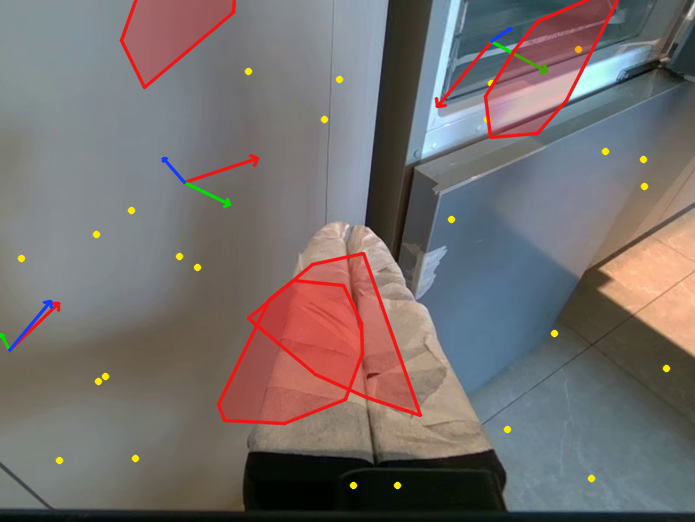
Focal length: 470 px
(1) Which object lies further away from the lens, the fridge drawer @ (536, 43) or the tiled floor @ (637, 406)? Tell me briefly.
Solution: Looks like the tiled floor.
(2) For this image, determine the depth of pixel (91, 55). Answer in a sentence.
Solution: It's roughly 31.8 cm from the lens.
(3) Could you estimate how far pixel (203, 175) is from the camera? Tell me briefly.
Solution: Roughly 43.3 cm.
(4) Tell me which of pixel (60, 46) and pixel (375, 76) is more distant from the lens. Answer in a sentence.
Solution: I think pixel (375, 76).
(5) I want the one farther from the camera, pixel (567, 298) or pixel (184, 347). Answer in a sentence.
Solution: That's pixel (567, 298).
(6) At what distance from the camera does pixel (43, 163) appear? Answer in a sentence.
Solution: Pixel (43, 163) sits about 33.3 cm away.
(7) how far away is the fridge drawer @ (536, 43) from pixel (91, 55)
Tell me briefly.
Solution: Just about 61.7 cm.
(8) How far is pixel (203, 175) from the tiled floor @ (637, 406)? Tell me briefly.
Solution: Around 129.0 cm.
